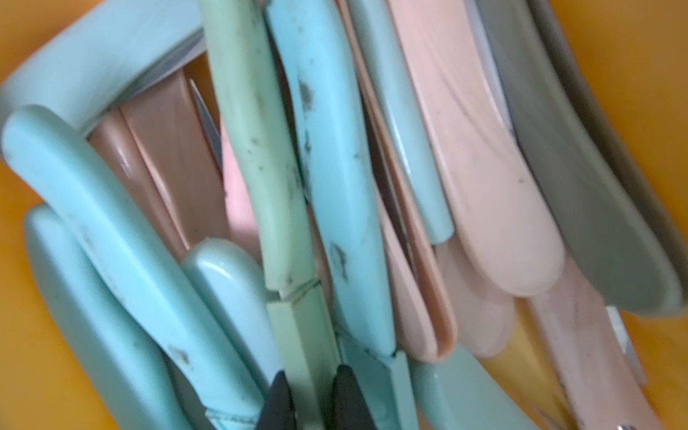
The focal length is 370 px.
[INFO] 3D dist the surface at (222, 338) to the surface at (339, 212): 4.4 centimeters.
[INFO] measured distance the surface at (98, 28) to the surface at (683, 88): 12.6 centimeters.
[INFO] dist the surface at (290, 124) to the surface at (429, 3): 4.6 centimeters.
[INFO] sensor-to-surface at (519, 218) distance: 10.1 centimeters.
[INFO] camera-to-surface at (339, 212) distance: 8.7 centimeters.
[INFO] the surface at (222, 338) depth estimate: 9.8 centimeters.
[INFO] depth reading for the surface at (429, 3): 9.2 centimeters.
